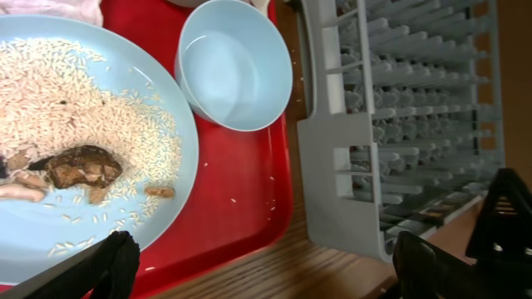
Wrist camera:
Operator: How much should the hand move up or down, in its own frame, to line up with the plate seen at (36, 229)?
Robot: Down: 2.5 in.
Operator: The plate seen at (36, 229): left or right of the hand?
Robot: Left.
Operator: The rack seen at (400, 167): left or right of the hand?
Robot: Right.
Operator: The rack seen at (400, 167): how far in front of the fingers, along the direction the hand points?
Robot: 13.1 in.
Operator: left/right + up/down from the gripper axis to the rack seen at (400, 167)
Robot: Right: 9.1 in, then down: 6.2 in.
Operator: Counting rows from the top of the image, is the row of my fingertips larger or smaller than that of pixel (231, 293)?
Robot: Smaller.
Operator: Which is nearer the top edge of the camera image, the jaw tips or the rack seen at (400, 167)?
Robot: The rack seen at (400, 167).
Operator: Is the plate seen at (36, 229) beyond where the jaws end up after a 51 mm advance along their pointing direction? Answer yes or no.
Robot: Yes.
